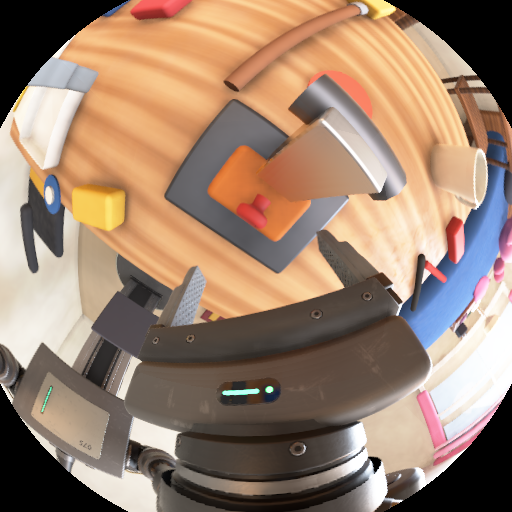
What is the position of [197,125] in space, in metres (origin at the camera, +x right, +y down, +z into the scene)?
(-0.065, -0.144, 0.145)

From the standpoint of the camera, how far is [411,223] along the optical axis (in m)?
0.207

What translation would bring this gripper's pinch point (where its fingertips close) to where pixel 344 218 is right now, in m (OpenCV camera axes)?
(0.116, -0.052, 0.052)

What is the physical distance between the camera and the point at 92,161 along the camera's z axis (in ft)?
0.464

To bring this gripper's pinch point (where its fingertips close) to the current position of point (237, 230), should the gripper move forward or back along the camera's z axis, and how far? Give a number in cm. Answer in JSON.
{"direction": "forward", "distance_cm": 4.2}

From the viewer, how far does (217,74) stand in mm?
112

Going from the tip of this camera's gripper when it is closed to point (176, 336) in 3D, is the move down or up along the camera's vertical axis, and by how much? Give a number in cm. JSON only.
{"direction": "down", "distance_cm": 3.4}

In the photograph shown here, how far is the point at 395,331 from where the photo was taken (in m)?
0.037

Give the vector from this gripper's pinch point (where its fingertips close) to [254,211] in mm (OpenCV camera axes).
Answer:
(-3, -33, -35)

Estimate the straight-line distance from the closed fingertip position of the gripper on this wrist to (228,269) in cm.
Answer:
9.3

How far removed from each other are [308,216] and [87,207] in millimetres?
281

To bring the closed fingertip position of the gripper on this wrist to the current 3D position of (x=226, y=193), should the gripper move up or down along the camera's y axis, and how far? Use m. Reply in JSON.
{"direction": "up", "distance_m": 0.058}

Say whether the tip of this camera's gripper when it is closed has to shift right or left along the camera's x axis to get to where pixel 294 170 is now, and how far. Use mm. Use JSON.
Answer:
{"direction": "right", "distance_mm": 18}

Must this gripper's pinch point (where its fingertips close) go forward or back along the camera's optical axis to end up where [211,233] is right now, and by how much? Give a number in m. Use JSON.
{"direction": "forward", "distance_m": 0.056}

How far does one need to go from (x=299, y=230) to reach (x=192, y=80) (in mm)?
227

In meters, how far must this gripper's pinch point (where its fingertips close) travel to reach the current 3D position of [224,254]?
0.084

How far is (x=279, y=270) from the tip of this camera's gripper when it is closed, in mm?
79

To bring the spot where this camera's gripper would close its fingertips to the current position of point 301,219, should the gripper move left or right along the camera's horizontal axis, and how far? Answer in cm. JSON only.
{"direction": "right", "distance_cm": 5.1}

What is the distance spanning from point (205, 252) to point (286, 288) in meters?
0.130

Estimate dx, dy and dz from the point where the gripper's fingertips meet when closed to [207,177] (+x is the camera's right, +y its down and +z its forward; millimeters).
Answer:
(-53, -85, 12)
